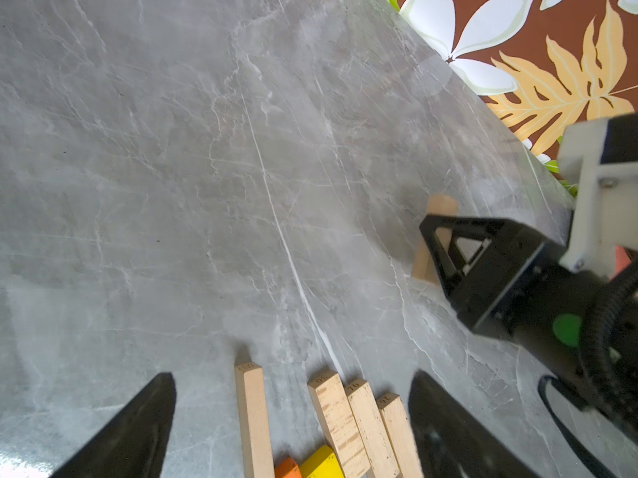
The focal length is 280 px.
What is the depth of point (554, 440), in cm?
36.0
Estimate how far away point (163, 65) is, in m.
0.25
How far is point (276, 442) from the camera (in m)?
0.22
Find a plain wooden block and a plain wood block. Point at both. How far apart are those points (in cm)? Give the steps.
Plain wooden block: at (327, 393), depth ~ 23.0 cm
Plain wood block: at (254, 421), depth ~ 19.5 cm
Gap across the image ~ 5.5 cm
Depth gap = 23.0 - 19.5 = 3.5 cm
Total distance = sqrt(gap across the image**2 + depth gap**2) = sqrt(5.5**2 + 3.5**2) = 6.5 cm
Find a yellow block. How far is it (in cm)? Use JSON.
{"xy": [327, 468], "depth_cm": 21.7}
